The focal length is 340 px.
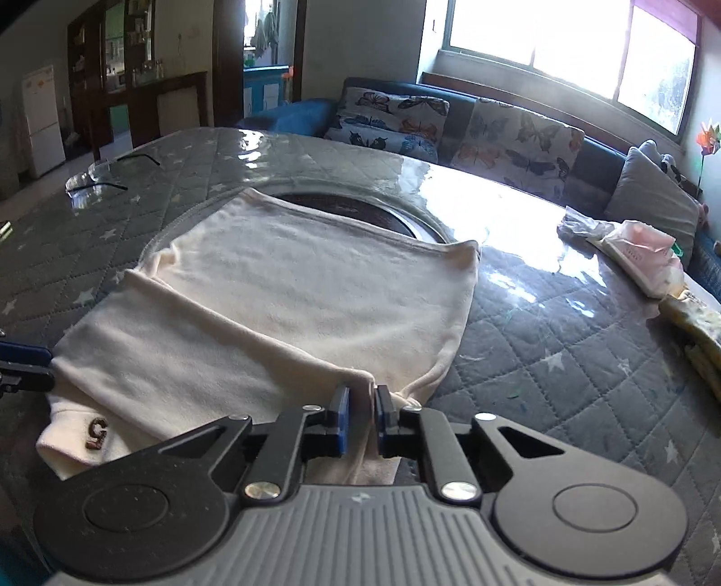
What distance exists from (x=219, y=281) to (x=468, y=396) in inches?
8.56

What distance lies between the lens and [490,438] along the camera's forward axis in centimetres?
7.7

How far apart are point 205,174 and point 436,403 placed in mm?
469

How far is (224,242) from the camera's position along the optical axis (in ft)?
1.027

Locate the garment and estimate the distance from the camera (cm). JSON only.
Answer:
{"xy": [293, 293], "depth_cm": 26.6}

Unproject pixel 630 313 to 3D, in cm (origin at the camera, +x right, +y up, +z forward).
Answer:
(31.2, -0.1, 29.5)

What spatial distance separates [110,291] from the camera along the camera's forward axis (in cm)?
24.8

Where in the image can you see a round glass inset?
(374, 212)

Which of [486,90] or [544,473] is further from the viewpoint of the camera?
[486,90]

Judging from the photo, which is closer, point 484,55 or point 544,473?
point 544,473

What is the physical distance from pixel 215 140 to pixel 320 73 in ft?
5.496

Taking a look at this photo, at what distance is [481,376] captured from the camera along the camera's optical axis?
0.220 meters

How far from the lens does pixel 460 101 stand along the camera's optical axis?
149.8 centimetres

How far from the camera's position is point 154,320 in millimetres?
208

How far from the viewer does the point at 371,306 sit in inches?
10.36

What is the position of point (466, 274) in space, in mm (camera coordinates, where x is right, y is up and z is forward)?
(94, 34, 287)

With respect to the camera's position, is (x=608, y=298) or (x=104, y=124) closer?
(x=608, y=298)

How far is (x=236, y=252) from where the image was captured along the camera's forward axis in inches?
11.90

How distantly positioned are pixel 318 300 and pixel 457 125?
5.698 feet
